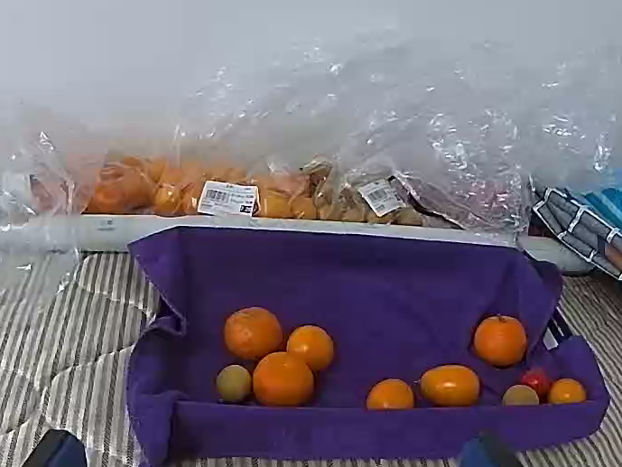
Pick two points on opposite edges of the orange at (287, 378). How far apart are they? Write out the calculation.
Real span ≈ 3.9 cm
Opposite edges: (253, 378), (312, 378)
Apparent span = 312 − 253 = 59 px
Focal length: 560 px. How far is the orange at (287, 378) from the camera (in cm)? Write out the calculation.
Depth = focal length × real span / apparent span = 560 × 3.9 / 59 = 37.0 cm
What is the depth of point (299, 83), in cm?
56.8
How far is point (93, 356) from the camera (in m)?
0.40
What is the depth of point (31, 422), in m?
0.34
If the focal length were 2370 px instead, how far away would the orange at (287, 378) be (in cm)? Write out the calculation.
Depth = focal length × real span / apparent span = 2370 × 3.9 / 59 = 156.7 cm
